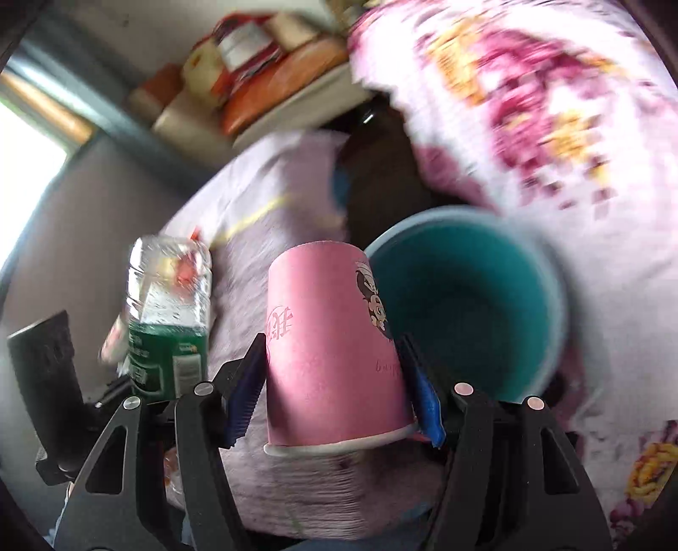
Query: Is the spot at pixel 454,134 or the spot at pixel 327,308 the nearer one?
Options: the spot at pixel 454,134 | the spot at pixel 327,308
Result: the spot at pixel 327,308
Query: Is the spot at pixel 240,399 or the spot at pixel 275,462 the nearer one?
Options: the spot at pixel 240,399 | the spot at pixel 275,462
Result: the spot at pixel 240,399
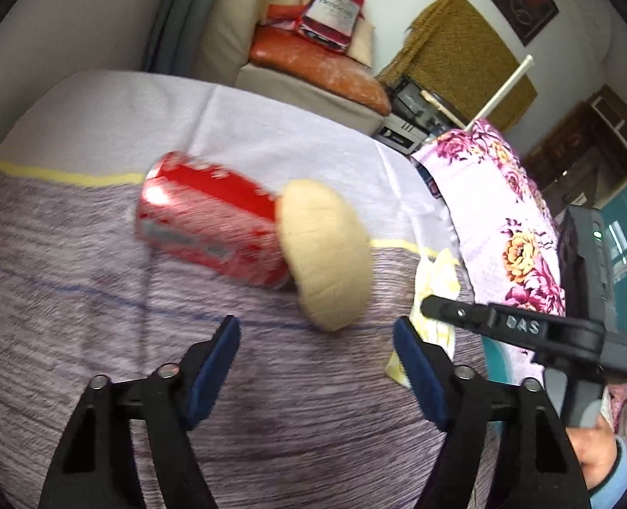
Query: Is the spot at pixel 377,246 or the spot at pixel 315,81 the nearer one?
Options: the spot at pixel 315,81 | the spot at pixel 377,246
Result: the spot at pixel 377,246
